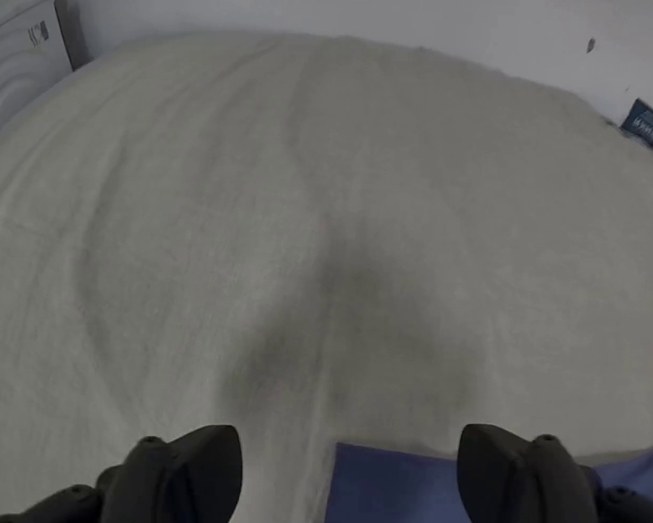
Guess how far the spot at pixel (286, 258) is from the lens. 18.9 cm
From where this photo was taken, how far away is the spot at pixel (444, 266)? 18.9 cm
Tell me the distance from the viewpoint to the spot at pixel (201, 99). 32.9 cm
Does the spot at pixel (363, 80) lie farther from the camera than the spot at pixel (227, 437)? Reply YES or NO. YES
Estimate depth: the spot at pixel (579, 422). 12.7 cm
